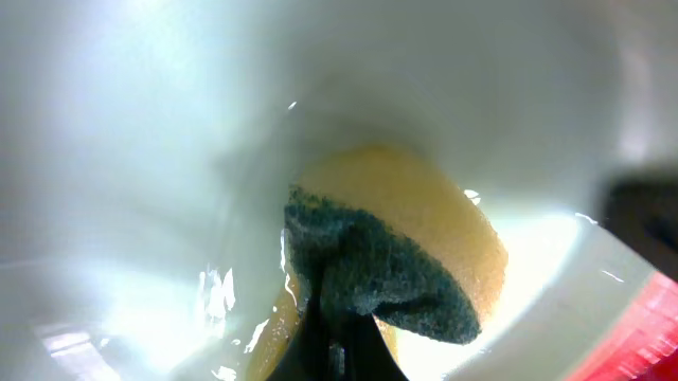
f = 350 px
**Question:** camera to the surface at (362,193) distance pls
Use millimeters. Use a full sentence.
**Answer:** In this image, the depth of the surface at (362,193) is roughly 92 millimeters.

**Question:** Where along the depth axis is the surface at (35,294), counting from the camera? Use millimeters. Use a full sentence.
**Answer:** Relative to the camera, the surface at (35,294) sits at a depth of 79 millimeters.

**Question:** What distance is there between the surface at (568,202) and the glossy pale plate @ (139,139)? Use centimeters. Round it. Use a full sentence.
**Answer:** From the surface at (568,202) to the glossy pale plate @ (139,139) it is 13 centimeters.

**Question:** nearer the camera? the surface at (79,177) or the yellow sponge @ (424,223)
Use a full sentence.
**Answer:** Depth-wise, of the surface at (79,177) and the yellow sponge @ (424,223), the nearer is the surface at (79,177).

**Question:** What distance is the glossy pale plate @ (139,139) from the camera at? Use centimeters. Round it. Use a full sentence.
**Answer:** The glossy pale plate @ (139,139) is at a depth of 7 centimeters.

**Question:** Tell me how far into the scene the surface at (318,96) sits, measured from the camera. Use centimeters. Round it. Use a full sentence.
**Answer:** The surface at (318,96) sits 8 centimeters from the camera.

